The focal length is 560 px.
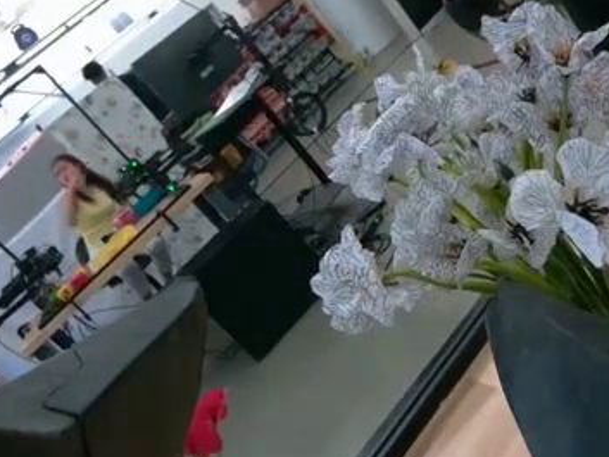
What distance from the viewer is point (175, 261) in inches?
122.13

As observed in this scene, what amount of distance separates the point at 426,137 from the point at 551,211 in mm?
67

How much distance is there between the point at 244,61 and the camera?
3.34 meters

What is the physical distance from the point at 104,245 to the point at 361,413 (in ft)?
5.27

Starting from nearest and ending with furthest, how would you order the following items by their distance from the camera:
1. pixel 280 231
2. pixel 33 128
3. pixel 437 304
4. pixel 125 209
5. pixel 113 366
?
pixel 113 366 < pixel 437 304 < pixel 280 231 < pixel 125 209 < pixel 33 128

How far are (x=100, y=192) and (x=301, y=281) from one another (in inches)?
55.05

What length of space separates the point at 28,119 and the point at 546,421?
156.65 inches

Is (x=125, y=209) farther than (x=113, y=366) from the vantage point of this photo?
Yes

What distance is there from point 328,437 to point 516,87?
200.4cm

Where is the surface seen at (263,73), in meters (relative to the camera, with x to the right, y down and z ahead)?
(-0.237, -0.886, 3.152)

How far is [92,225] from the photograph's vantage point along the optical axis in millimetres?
3276

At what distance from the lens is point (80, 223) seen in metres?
3.30

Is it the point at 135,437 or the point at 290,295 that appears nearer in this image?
the point at 135,437

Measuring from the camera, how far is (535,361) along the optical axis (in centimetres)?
9.0

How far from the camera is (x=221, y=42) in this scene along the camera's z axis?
3242 millimetres

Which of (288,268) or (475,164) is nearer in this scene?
(475,164)

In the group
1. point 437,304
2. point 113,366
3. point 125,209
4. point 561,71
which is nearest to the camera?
point 113,366

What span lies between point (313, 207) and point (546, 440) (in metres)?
3.46

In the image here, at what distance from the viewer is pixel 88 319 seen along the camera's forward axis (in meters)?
2.99

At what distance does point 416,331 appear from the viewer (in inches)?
84.95

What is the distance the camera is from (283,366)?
2.62m

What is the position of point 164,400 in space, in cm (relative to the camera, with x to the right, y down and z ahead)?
(-2.1, 2.5, 8.3)

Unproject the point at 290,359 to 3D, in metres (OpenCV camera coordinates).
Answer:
(-0.065, 0.607, 2.629)
